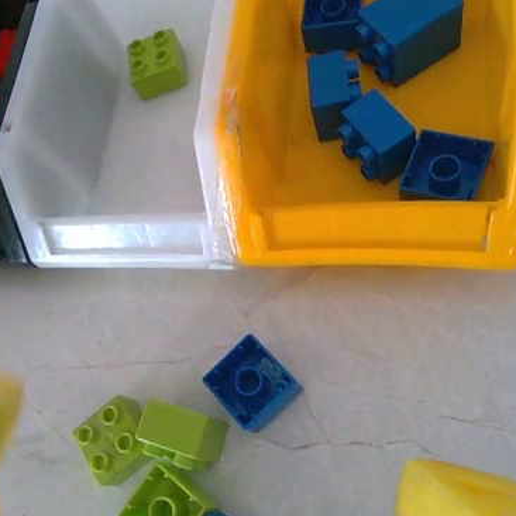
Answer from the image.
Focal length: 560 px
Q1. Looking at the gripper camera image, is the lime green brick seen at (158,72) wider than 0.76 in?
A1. yes

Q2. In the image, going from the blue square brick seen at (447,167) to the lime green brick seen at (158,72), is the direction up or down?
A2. up

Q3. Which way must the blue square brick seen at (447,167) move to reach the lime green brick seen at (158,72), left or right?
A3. left

